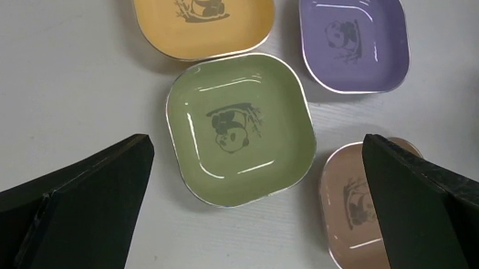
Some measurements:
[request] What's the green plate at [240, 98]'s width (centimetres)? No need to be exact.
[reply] About 14 centimetres across.
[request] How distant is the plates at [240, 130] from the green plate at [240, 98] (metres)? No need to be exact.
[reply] Best guess: 0.03 metres.
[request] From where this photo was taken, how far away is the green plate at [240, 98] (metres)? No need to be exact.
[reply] That's 0.39 metres.
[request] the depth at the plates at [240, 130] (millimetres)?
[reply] The depth is 382 millimetres.
